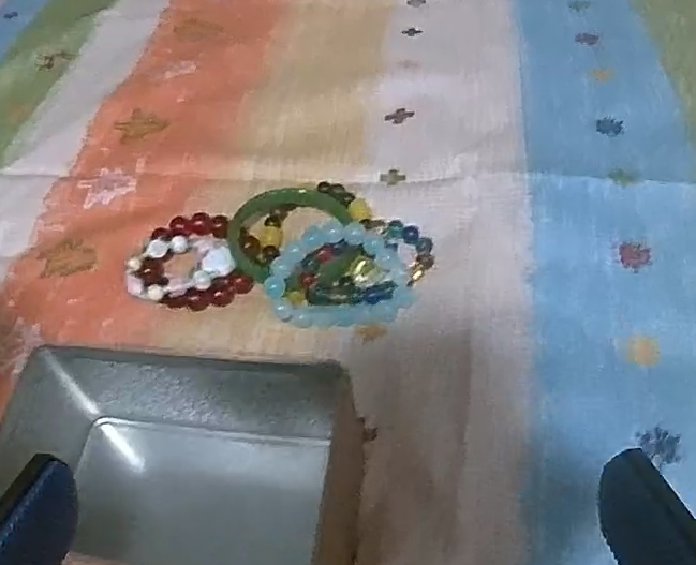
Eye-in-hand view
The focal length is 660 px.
From this vantage point, how far off is point (33, 228)? Tell me briefly.
Roughly 40.4 centimeters.
Checking: how far is point (134, 501) from my camera right now? Answer in a sentence.
Its depth is about 28.3 centimeters.
Distance between point (659, 333) and point (415, 59) please
Tell me briefly.
Approximately 27.8 centimeters.
How far away from the viewer does point (353, 444) sit? Answer in a sentence.
It's roughly 25.2 centimeters from the lens.
Depth of point (256, 57) from the viewer? Tell me briefly.
Looks like 50.5 centimeters.
